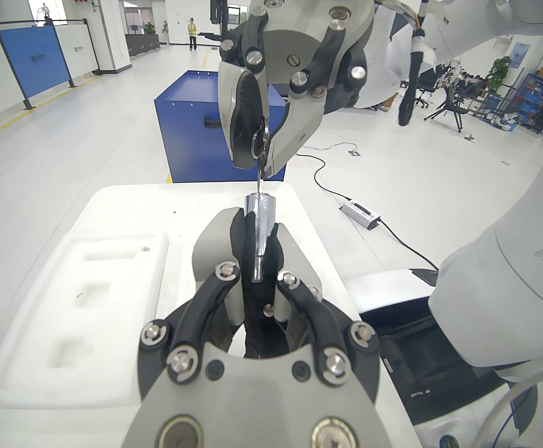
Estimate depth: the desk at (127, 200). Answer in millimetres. ~561 millimetres
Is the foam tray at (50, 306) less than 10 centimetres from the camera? no
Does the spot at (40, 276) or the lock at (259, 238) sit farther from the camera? the spot at (40, 276)
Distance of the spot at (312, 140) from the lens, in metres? ~2.614 metres
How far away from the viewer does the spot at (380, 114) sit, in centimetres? ~385.3 centimetres
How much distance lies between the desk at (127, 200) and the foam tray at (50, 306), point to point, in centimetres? ~33.1 centimetres
